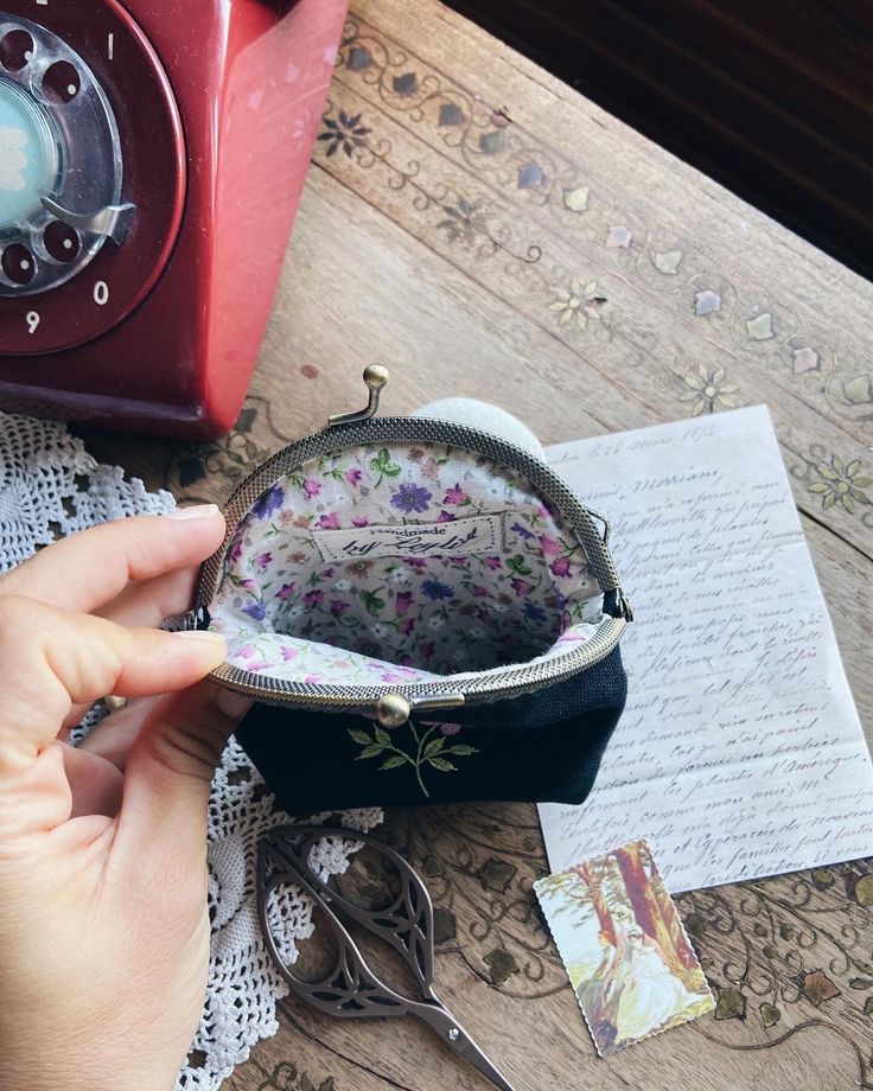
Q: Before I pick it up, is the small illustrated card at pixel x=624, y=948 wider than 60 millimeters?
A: No.
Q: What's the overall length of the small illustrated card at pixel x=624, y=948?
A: About 46 millimeters.
